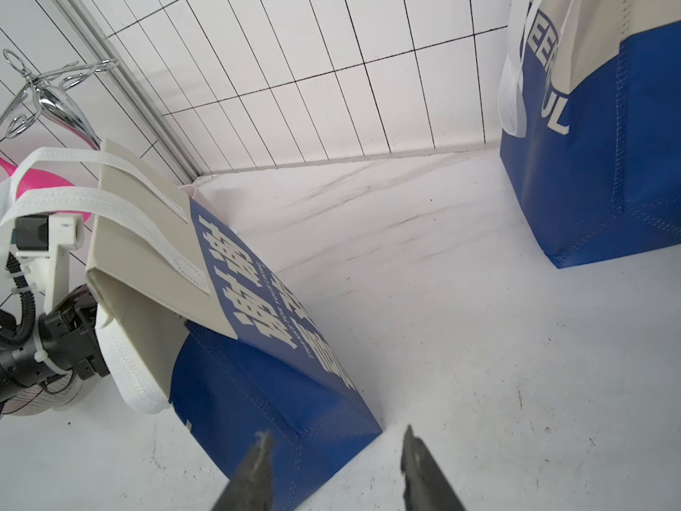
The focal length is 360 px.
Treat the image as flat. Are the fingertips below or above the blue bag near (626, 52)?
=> In the image, the fingertips are below the blue bag near (626, 52).
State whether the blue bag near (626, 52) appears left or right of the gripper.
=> Aligning the TCP with the blue bag near (626, 52) requires a shift to the right.
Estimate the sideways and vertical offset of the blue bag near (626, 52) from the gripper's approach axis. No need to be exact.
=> In the gripper frame, pointing the fingers straight at the blue bag near (626, 52) calls for a shift of 18 cm right and 9 cm up.
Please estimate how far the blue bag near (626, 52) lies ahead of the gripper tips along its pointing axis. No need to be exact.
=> The remaining forward travel before the fingers are even with the blue bag near (626, 52) is 19 cm.
